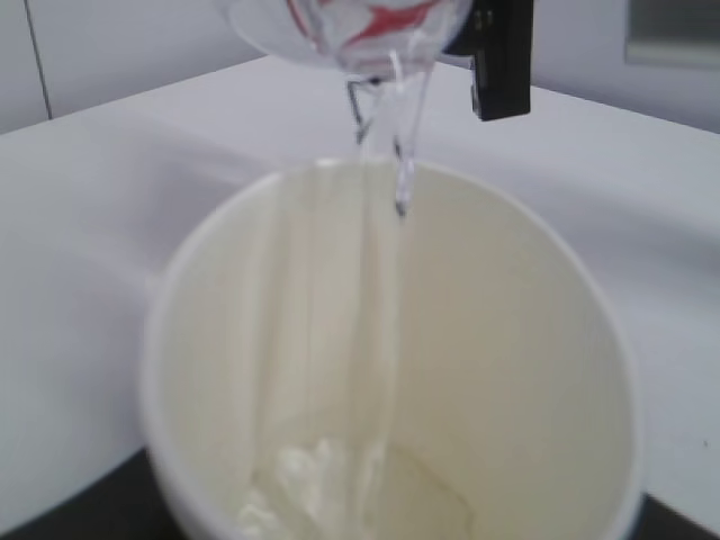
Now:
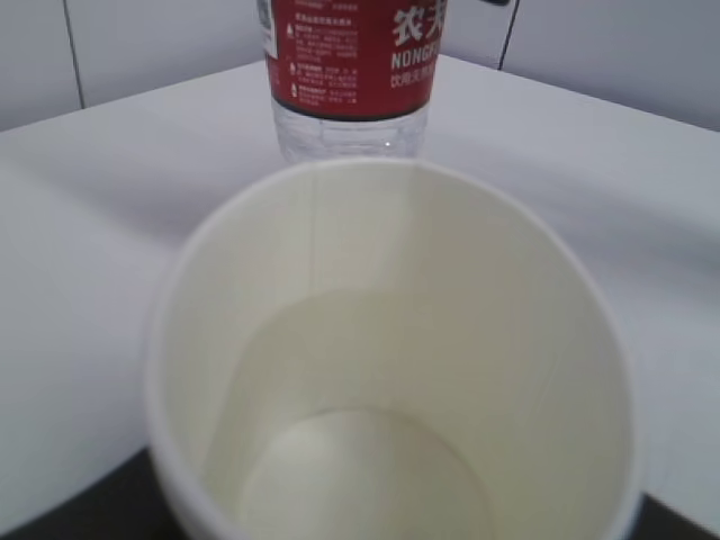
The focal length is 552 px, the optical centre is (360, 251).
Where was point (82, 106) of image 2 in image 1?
[50, 116]
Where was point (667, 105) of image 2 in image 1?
[636, 98]
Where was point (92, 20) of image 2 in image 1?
[56, 26]
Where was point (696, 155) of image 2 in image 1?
[665, 146]
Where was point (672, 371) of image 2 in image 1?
[641, 358]
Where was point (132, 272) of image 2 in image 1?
[99, 278]
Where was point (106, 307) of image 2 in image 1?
[72, 314]
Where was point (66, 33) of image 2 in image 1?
[30, 39]
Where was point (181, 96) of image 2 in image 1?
[151, 100]
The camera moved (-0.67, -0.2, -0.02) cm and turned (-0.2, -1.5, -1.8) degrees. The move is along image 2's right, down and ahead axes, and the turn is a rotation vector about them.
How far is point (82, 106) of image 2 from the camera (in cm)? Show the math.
In image 1: (50, 116)
Lens distortion: small
Without the rotation = (50, 116) rotated by (0.2, 1.5, 1.8) degrees = (73, 107)
Disparity in x = 73 - 82 = -9 px, too small to triangulate
Depth by eye: about 40.2 cm
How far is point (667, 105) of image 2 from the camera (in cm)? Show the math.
In image 1: (636, 98)
Lens distortion: small
Without the rotation = (636, 98) rotated by (0.2, 1.5, 1.8) degrees = (659, 103)
Disparity in x = 659 - 667 = -8 px, too small to triangulate
Depth by eye: about 54.5 cm
